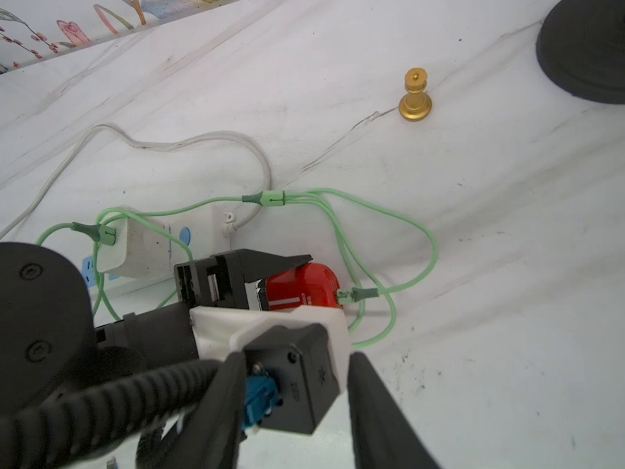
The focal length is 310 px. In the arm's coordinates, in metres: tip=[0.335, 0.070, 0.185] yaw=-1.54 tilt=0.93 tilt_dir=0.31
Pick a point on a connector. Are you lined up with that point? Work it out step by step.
Connector: pixel (358, 293)
Where the gripper would land if lowered vertically: (372, 357)
Gap right in the picture ~ -0.008 m
Gap up in the picture ~ 0.046 m
Picture right, in the arm's axes = (cos(yaw), sin(yaw)) = (cos(-1.54), sin(-1.54)) = (0.031, -1.000)
Picture up, in the arm's axes = (-sin(yaw), cos(yaw)) = (1.000, 0.031)
Move = gap right * picture right + gap up * picture up = -0.008 * (0.031, -1.000) + 0.046 * (1.000, 0.031) = (0.046, 0.009) m
New position = tip + move = (0.335, 0.070) + (0.046, 0.009) = (0.381, 0.079) m
Length of the move = sqrt(0.046**2 + 0.009**2) = 0.047 m
Lined up (within 0.02 m)? 0.047 >= 0.02, so no
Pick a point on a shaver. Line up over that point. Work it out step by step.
Shaver: pixel (302, 286)
Where the gripper would land if lowered vertically: (372, 357)
Gap right in the picture ~ -0.041 m
Gap up in the picture ~ 0.045 m
Picture right, in the arm's axes = (cos(yaw), sin(yaw)) = (cos(-1.54), sin(-1.54)) = (0.031, -1.000)
Picture up, in the arm's axes = (-sin(yaw), cos(yaw)) = (1.000, 0.031)
Move = gap right * picture right + gap up * picture up = -0.041 * (0.031, -1.000) + 0.045 * (1.000, 0.031) = (0.044, 0.042) m
New position = tip + move = (0.335, 0.070) + (0.044, 0.042) = (0.379, 0.112) m
Length of the move = sqrt(0.044**2 + 0.042**2) = 0.061 m
Lined up already (within 0.02 m)? 0.061 >= 0.02, so no
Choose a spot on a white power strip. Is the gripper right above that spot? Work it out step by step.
White power strip: pixel (203, 228)
Where the gripper would land if lowered vertically: (372, 357)
Gap right in the picture ~ -0.151 m
Gap up in the picture ~ 0.106 m
Picture right, in the arm's axes = (cos(yaw), sin(yaw)) = (cos(-1.54), sin(-1.54)) = (0.031, -1.000)
Picture up, in the arm's axes = (-sin(yaw), cos(yaw)) = (1.000, 0.031)
Move = gap right * picture right + gap up * picture up = -0.151 * (0.031, -1.000) + 0.106 * (1.000, 0.031) = (0.101, 0.154) m
New position = tip + move = (0.335, 0.070) + (0.101, 0.154) = (0.436, 0.224) m
Length of the move = sqrt(0.101**2 + 0.154**2) = 0.184 m
Lined up (within 0.02 m)? 0.184 >= 0.02, so no
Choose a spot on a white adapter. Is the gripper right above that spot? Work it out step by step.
White adapter: pixel (117, 246)
Where the gripper would land if lowered vertically: (372, 357)
Gap right in the picture ~ -0.192 m
Gap up in the picture ~ 0.077 m
Picture right, in the arm's axes = (cos(yaw), sin(yaw)) = (cos(-1.54), sin(-1.54)) = (0.031, -1.000)
Picture up, in the arm's axes = (-sin(yaw), cos(yaw)) = (1.000, 0.031)
Move = gap right * picture right + gap up * picture up = -0.192 * (0.031, -1.000) + 0.077 * (1.000, 0.031) = (0.071, 0.194) m
New position = tip + move = (0.335, 0.070) + (0.071, 0.194) = (0.406, 0.264) m
Length of the move = sqrt(0.071**2 + 0.194**2) = 0.207 m
Lined up (within 0.02 m)? 0.207 >= 0.02, so no
